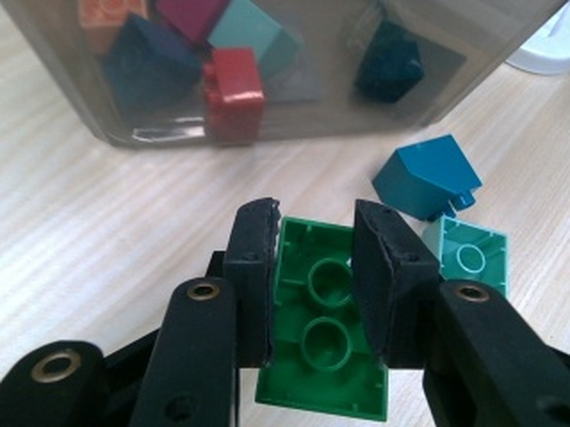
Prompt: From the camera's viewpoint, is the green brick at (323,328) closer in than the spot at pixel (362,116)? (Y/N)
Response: Y

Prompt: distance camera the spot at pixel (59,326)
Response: Around 15.2 centimetres

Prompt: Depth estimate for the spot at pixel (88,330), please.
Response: Around 15.3 centimetres

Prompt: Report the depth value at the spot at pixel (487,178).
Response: Around 21.6 centimetres

